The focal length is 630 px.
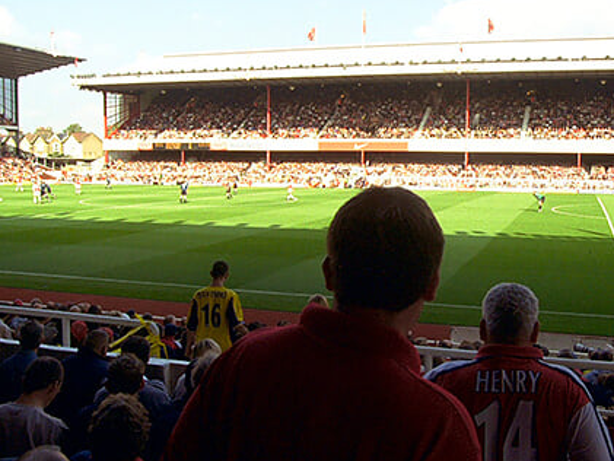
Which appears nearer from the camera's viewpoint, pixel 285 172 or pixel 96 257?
pixel 96 257

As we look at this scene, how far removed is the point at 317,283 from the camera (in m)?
16.7

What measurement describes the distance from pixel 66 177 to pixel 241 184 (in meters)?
20.3

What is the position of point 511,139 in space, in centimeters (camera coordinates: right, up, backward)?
(1932, 863, -5726)

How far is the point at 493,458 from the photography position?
2.67m

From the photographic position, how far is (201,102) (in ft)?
249

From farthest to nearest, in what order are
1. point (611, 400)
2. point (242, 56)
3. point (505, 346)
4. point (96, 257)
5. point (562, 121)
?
point (242, 56) → point (562, 121) → point (96, 257) → point (611, 400) → point (505, 346)

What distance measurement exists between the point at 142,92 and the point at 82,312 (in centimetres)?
7389

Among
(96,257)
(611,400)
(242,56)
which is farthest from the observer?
(242,56)

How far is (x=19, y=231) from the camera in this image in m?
26.6

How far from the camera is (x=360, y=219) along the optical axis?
5.20ft

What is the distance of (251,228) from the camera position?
2665cm

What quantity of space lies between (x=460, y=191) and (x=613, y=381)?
45.4 meters

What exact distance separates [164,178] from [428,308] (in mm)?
52654

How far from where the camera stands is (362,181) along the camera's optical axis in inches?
2185

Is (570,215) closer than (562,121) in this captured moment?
Yes

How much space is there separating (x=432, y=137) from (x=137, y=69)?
37.7m

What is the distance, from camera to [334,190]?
53135 mm

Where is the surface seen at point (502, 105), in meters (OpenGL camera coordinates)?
(20.08, 12.84, -62.21)

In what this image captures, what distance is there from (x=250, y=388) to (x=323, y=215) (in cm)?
2989

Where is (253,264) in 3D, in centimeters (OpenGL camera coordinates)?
(-156, -101, -1900)

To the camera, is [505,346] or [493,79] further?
[493,79]

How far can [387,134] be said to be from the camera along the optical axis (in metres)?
62.3
